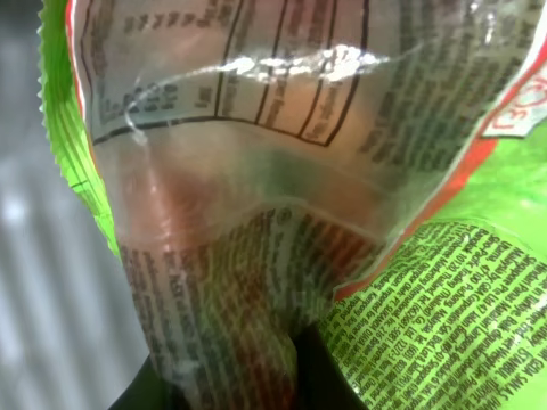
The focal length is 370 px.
(1) What is the true 3D distance from the spot at 25,253 to the spot at 101,368, in mm? Digits only.
Solution: 38
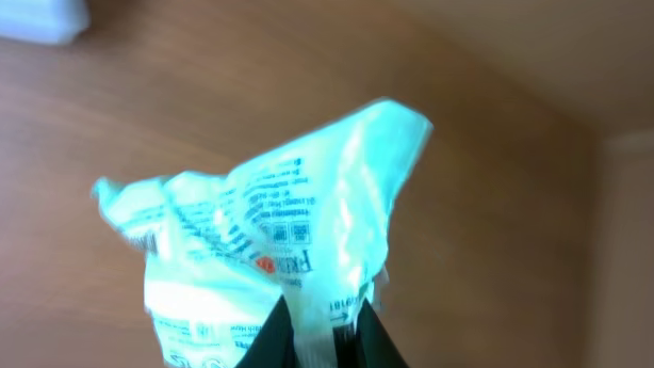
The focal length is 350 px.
(2) What is the true 3D distance from the spot at 391,250 to the spot at 403,82, in mm? Digits only.
Solution: 192
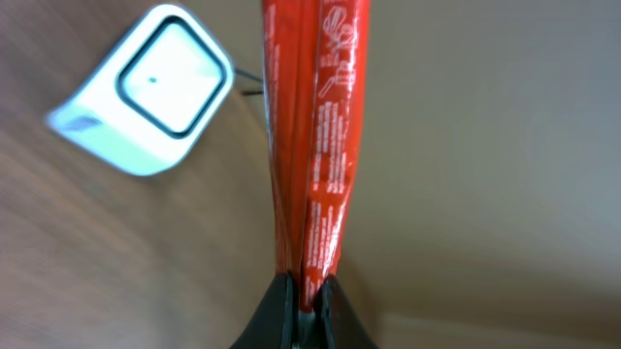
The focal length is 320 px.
(3) What is the true 3D distance from the spot at 352,76 to the spot at 247,215, in mm? Digits only.
Solution: 381
